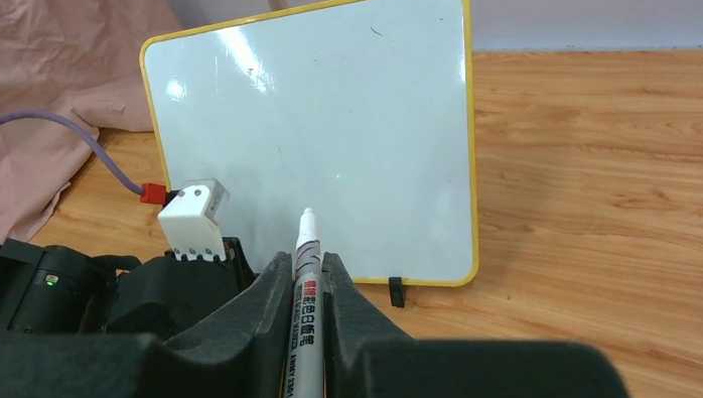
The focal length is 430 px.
Prompt: Which one is closer to the lens, the point at (127, 76) or the point at (353, 242), in this image? Use a full sentence.
Response: From the camera's viewpoint, the closer of the point at (127, 76) and the point at (353, 242) is the point at (353, 242).

Prompt: Guess how far the point at (629, 63) is from the lens. Use centimeters. Use a full sentence.
Response: Along the camera's viewing axis, the point at (629, 63) is 61.6 cm out.

Prompt: Quick check: how far is the point at (353, 242) from the point at (302, 284) in centimeters? Use a full sentence.
Response: The segment joining the point at (353, 242) and the point at (302, 284) has a length of 32.9 cm.

Prompt: Estimate, in the real 3D scene, the distance from the point at (537, 49) to the point at (629, 63). Use centimeters. Use a full sentence.
Response: The distance separating the point at (537, 49) and the point at (629, 63) is roughly 13.8 cm.

